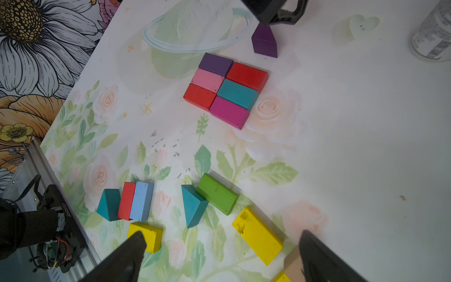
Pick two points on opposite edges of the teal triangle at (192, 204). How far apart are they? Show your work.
Real span ~ 3.4 cm
Edges: (183, 206), (207, 203)
Apparent span = sqrt((207 - 183)**2 + (206 - 203)**2) = 24 px
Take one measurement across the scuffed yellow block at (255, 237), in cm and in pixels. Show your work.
Real span ~ 3.1 cm
Edges: (248, 244), (267, 226)
Apparent span = sqrt((267 - 248)**2 + (244 - 226)**2) = 26 px
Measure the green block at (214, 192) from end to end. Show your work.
Real span ~ 6.1 cm
Edges: (199, 182), (234, 206)
Apparent span = sqrt((234 - 199)**2 + (206 - 182)**2) = 42 px
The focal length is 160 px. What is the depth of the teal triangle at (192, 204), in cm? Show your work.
Depth = focal length * real span / apparent span = 160 * 3.4 / 24 = 22.7 cm
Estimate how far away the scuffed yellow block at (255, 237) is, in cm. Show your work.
Depth = focal length * real span / apparent span = 160 * 3.1 / 26 = 19.1 cm
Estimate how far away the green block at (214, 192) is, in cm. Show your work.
Depth = focal length * real span / apparent span = 160 * 6.1 / 42 = 23.2 cm
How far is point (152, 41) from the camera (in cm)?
36.9
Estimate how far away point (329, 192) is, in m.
0.192
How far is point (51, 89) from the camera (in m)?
0.462
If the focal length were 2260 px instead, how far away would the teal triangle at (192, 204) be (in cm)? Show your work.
Depth = focal length * real span / apparent span = 2260 * 3.4 / 24 = 320.2 cm
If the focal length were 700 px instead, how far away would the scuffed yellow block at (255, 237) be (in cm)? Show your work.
Depth = focal length * real span / apparent span = 700 * 3.1 / 26 = 83.5 cm
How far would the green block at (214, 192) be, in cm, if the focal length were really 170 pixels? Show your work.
Depth = focal length * real span / apparent span = 170 * 6.1 / 42 = 24.7 cm
